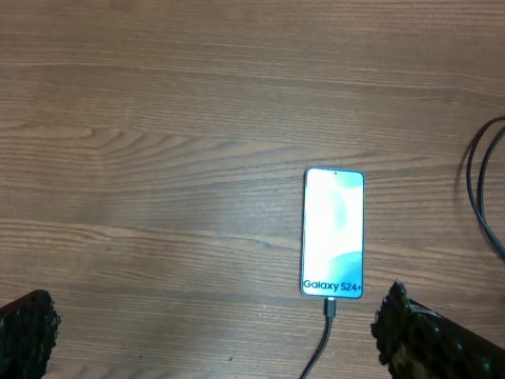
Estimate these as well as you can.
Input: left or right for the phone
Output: Right.
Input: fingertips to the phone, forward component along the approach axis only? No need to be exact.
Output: Approximately 0.28 m.
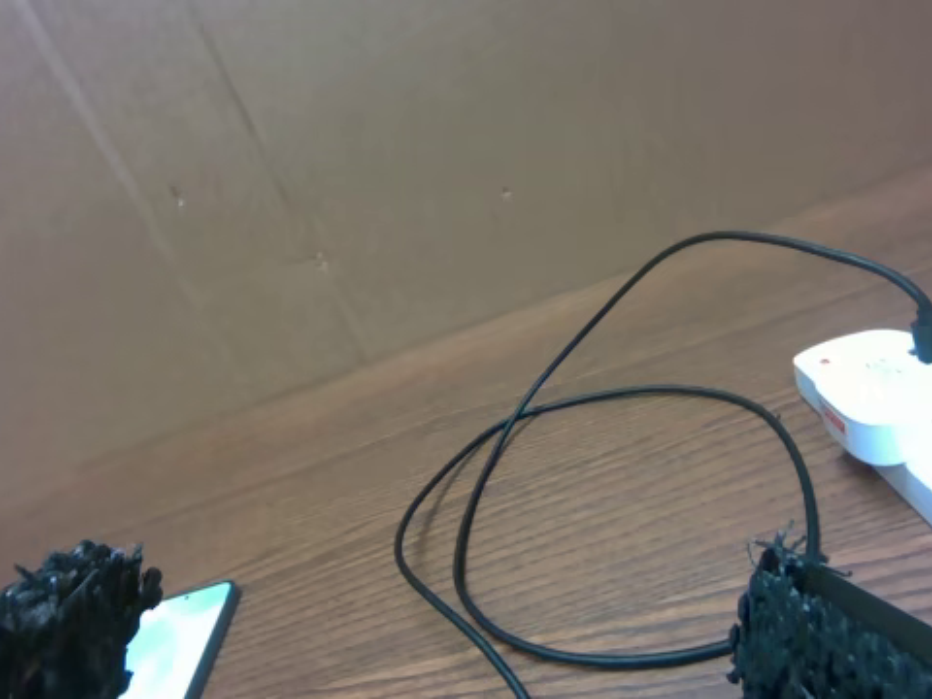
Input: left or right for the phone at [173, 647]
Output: Left.
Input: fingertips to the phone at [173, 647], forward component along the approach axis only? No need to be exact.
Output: Approximately 0.20 m.
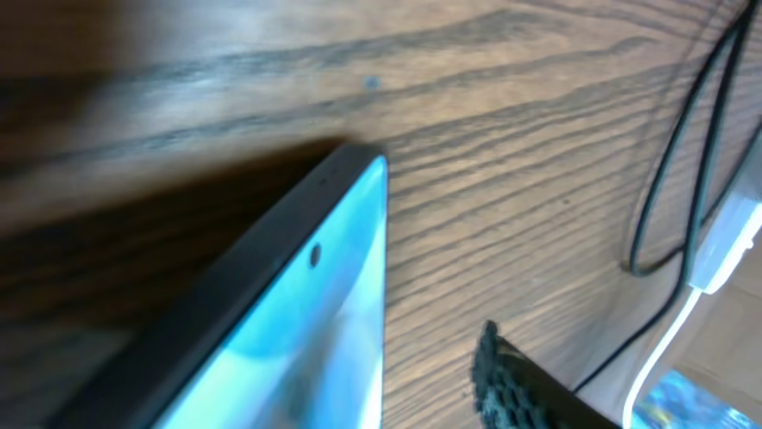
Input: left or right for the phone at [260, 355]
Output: Left.
